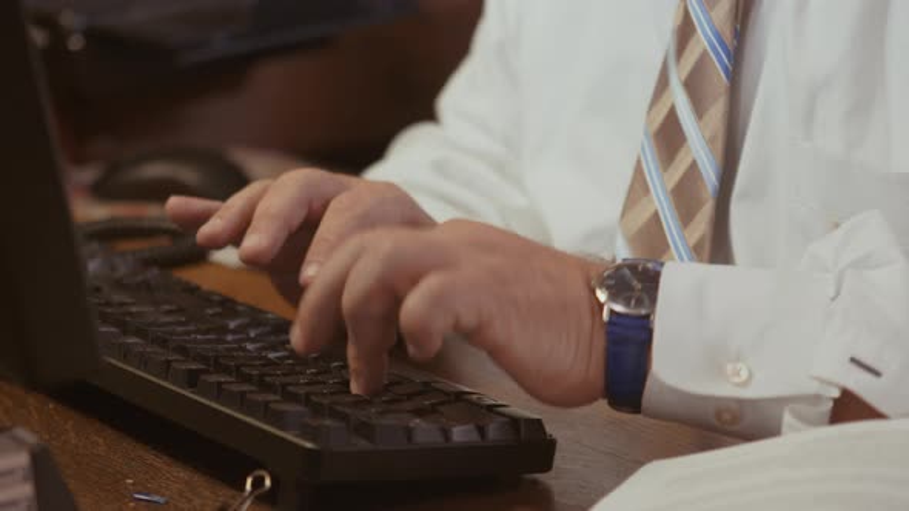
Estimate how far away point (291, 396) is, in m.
1.142
